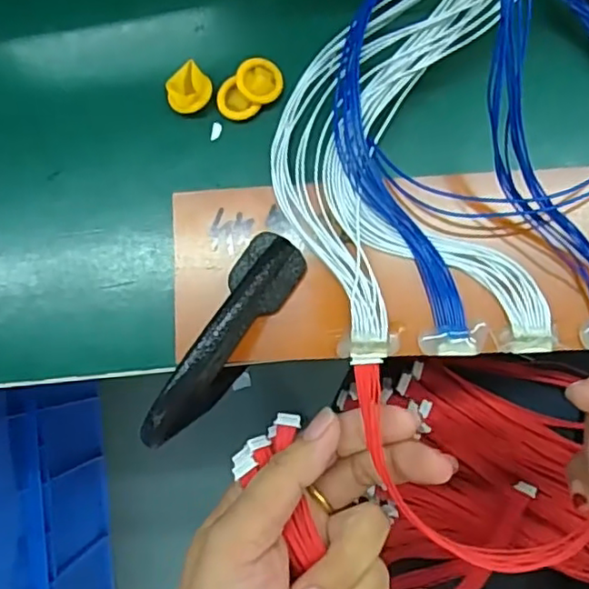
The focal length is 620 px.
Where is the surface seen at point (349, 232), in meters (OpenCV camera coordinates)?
(0.023, -0.026, 0.256)

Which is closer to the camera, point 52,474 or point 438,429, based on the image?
point 438,429

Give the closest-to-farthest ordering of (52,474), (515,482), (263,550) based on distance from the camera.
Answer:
(263,550)
(515,482)
(52,474)

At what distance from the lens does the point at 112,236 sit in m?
0.280

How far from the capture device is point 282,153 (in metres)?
0.267

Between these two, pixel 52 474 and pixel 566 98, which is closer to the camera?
pixel 566 98

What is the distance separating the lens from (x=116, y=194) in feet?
0.919

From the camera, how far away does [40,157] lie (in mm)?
288

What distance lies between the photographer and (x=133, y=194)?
0.279m

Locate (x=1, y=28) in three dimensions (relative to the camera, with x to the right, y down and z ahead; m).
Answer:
(-0.145, -0.131, 0.307)

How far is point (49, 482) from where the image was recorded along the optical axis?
2.692ft

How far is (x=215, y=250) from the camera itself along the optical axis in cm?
26.5

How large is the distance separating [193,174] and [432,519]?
0.222 meters

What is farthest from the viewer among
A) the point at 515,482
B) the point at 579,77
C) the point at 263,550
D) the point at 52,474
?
the point at 52,474

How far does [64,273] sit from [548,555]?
23.9cm

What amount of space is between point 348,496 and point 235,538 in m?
0.059

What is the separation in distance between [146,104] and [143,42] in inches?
1.22

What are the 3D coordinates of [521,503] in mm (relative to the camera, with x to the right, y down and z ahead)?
(121, 111, 332)

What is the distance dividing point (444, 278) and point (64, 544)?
0.769 meters

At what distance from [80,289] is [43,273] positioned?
0.76 inches

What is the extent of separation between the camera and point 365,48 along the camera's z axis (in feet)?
0.839

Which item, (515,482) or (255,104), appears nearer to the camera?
(255,104)

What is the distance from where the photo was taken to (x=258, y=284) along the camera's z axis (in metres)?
0.239
